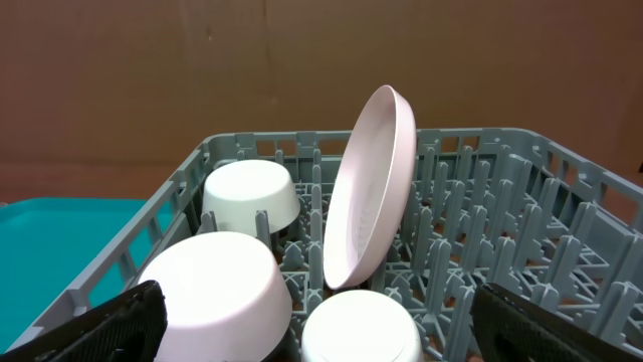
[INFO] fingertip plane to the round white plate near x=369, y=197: 23 centimetres
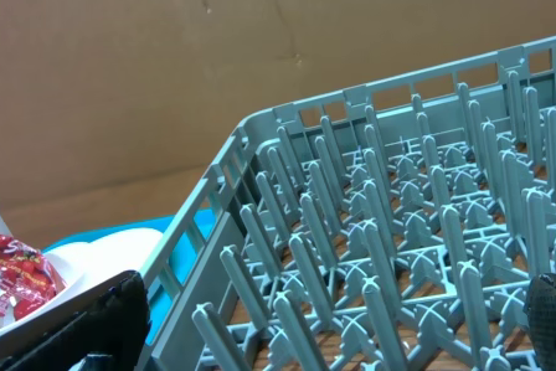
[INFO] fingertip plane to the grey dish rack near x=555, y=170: 25 centimetres
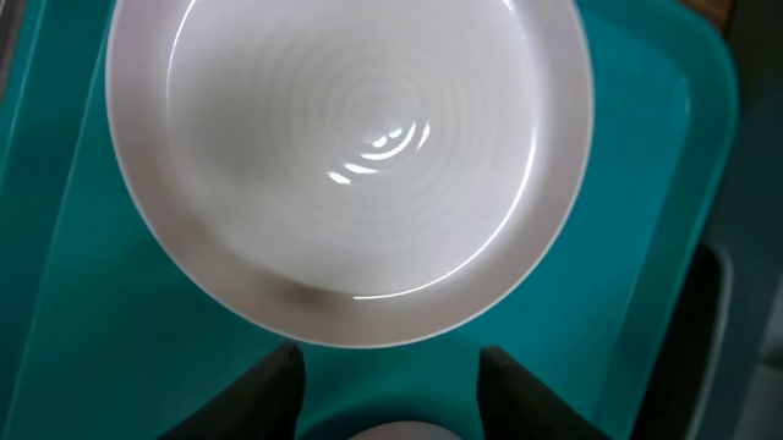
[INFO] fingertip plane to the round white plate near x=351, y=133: 10 centimetres
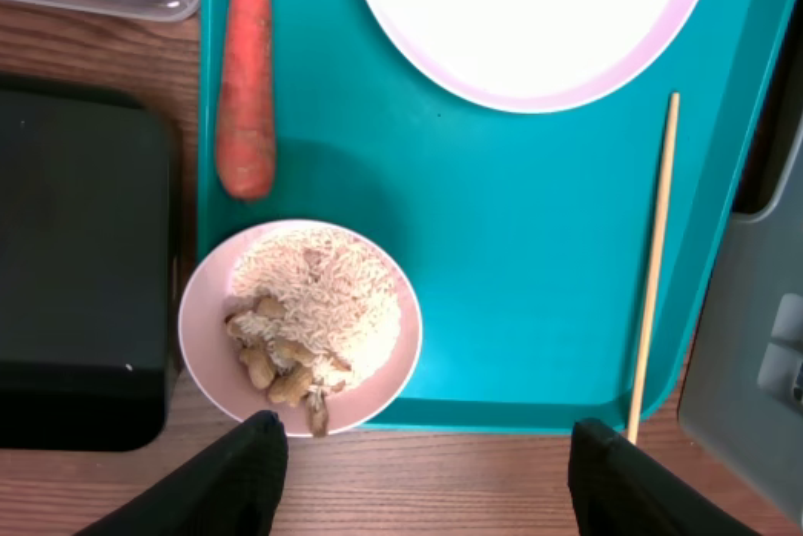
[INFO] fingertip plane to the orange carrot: 17 centimetres
